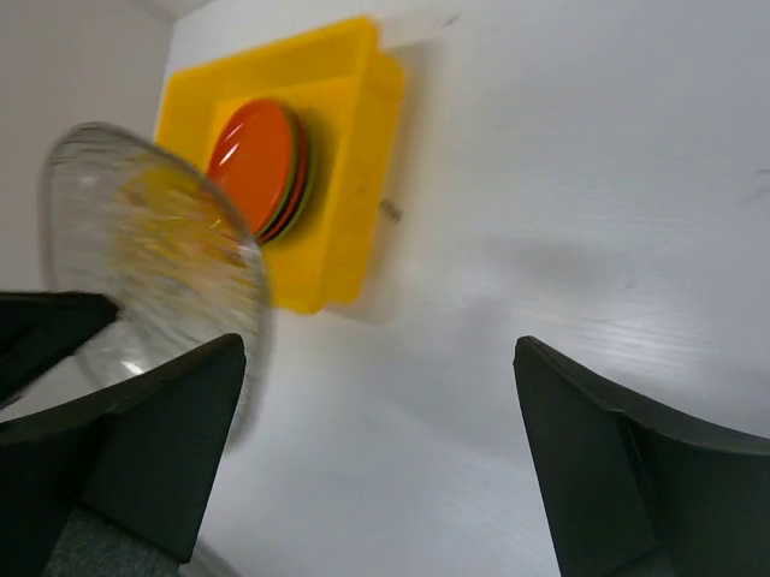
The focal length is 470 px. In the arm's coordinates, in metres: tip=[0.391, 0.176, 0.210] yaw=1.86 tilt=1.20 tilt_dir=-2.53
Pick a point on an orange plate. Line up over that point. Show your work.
Orange plate: pixel (253, 165)
Going straight down, the gripper lands at: (585, 366)
Gap right in the image: about -0.295 m
Gap up in the image: about 0.208 m
Image right, in the arm's axes = (cos(yaw), sin(yaw)) = (cos(1.86), sin(1.86)) = (-0.285, 0.958)
Image up, in the arm's axes = (-sin(yaw), cos(yaw)) = (-0.958, -0.285)
Move = gap right * image right + gap up * image up = -0.295 * (-0.285, 0.958) + 0.208 * (-0.958, -0.285) = (-0.115, -0.342) m
New position = tip + move = (0.391, 0.176) + (-0.115, -0.342) = (0.276, -0.166) m
Distance to move = sqrt((-0.115)^2 + (-0.342)^2) = 0.361 m
Lined up to begin with (within 0.02 m)? 0.361 >= 0.02, so no
